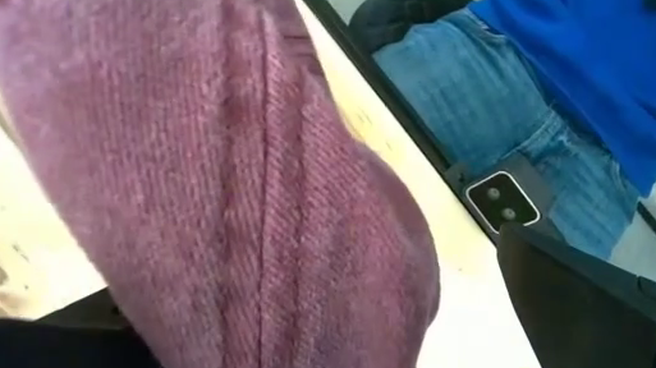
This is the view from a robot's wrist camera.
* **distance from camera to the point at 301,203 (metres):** 0.063
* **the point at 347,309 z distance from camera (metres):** 0.069
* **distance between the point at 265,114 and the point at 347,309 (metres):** 0.034
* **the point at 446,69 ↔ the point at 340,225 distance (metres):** 0.500
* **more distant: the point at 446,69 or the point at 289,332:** point at 446,69
